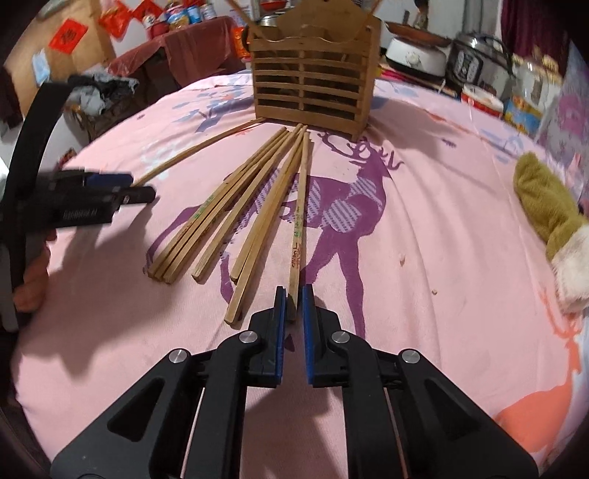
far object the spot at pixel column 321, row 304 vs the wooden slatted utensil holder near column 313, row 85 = wooden slatted utensil holder near column 313, row 85
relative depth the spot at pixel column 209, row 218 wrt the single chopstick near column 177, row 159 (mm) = -62
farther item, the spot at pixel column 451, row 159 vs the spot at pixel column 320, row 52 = spot at pixel column 451, row 159
